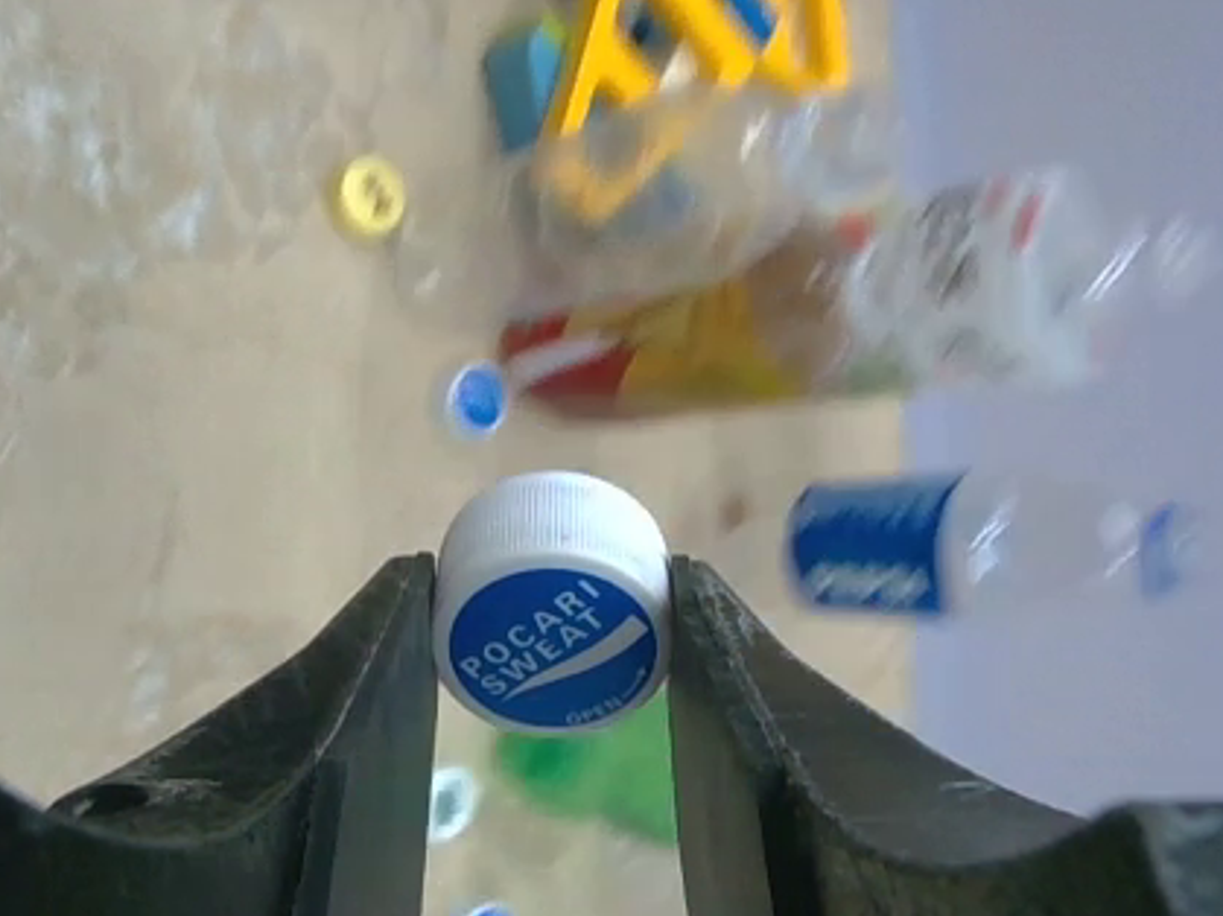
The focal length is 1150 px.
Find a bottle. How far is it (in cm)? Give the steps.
Pixel: (941, 544)
Edge pixels: (786, 544), (1189, 544)
Size in the image = 1189 - 786 = 403 px
True size: about 16.2 cm
Depth = focal length * true size / size in the image = 1150 * 16.2 / 403 = 46.2 cm
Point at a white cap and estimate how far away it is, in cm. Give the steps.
Pixel: (553, 640)
Edge pixels: (553, 474), (553, 733)
Size in the image = 733 - 474 = 259 px
True size: about 3.1 cm
Depth = focal length * true size / size in the image = 1150 * 3.1 / 259 = 13.8 cm
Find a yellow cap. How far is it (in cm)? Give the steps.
Pixel: (372, 193)
Edge pixels: (369, 156), (369, 237)
Size in the image = 237 - 156 = 81 px
True size: about 3.1 cm
Depth = focal length * true size / size in the image = 1150 * 3.1 / 81 = 44.0 cm
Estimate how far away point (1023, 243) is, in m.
0.470
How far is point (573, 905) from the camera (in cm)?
50.0
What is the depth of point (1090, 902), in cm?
3.2
